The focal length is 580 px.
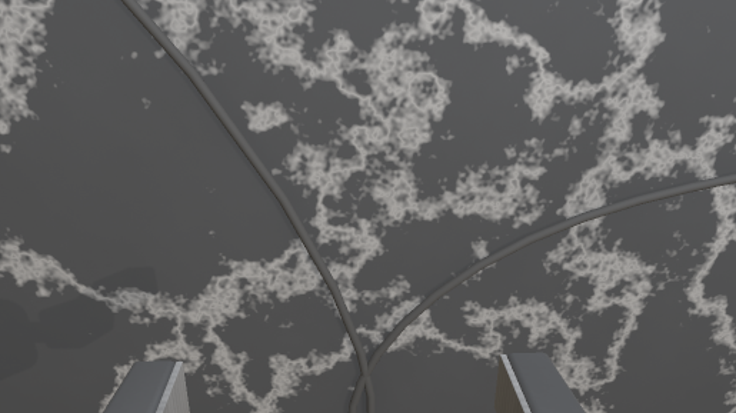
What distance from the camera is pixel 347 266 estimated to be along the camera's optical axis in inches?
10.98

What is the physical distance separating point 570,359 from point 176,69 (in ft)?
0.790

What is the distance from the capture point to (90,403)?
11.82 inches

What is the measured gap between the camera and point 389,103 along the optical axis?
0.250 metres

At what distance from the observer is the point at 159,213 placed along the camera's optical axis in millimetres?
263

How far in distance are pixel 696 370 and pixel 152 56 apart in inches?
12.38

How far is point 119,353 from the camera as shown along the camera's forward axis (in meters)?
0.290

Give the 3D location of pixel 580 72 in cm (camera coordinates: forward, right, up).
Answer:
(25.0, 9.1, 5.7)

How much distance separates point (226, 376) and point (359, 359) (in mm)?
70

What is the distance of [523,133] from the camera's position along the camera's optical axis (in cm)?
25.9

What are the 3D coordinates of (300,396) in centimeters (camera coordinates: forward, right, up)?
(30.6, -3.5, -10.0)

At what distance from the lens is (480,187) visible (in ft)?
0.878

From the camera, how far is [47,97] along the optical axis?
241 mm

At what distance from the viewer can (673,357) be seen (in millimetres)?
311

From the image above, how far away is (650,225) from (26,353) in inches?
12.29

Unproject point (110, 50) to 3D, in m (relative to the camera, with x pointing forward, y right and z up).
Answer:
(0.235, -0.105, 0.063)

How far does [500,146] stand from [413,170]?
40 mm

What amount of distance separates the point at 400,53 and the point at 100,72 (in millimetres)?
124
